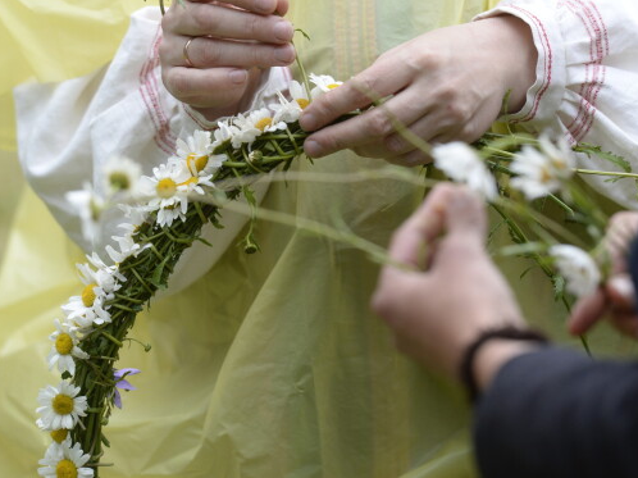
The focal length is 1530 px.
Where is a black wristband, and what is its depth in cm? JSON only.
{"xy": [483, 340], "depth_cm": 103.8}
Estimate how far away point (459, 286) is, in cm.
105.3
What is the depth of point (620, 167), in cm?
145.0
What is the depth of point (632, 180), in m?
1.46
